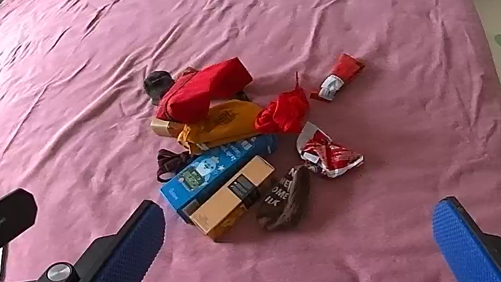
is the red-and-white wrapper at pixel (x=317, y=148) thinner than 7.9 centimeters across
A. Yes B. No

A

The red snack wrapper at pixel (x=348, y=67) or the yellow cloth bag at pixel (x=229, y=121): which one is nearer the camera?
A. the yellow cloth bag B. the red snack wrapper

A

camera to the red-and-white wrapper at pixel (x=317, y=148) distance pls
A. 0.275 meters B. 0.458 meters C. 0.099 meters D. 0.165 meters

B

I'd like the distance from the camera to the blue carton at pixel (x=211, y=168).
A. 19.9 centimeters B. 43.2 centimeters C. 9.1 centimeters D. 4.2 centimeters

B

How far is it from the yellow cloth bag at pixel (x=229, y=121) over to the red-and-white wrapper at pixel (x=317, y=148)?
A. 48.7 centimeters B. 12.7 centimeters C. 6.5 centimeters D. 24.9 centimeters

B

